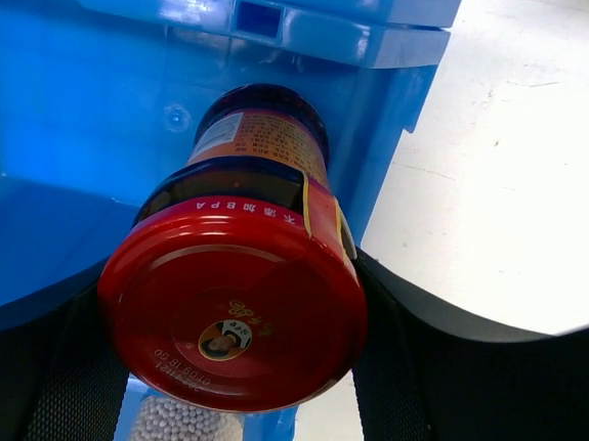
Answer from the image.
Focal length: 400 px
Question: I need the distance between the fingertips and the round reddish lid @ (237,315). Tell me briefly.
Answer: About 57 mm straight-line.

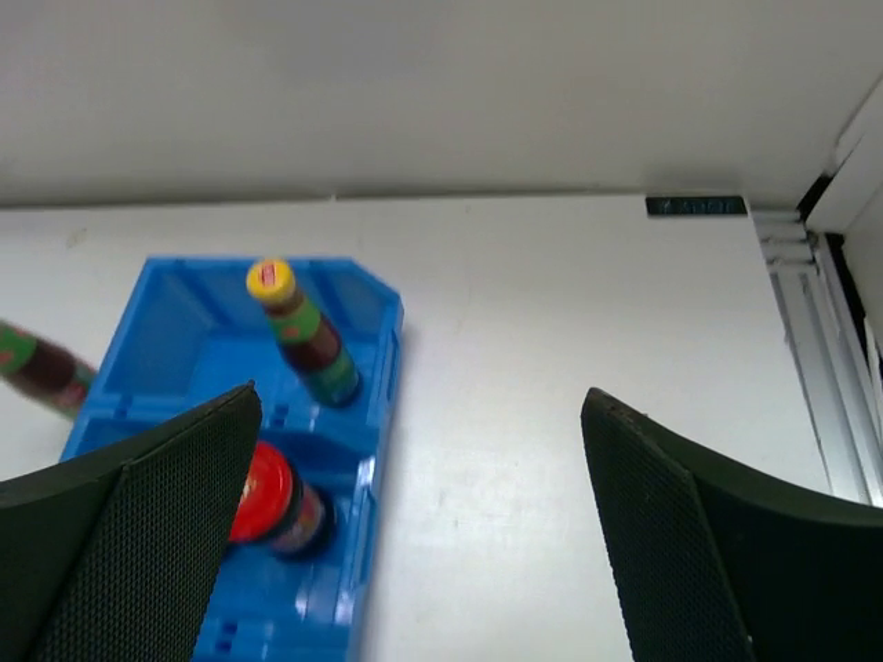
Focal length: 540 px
Question: I need the distance between the fingertips and the red-lidded jar @ (283,513). Tell me briefly.
Answer: About 255 mm straight-line.

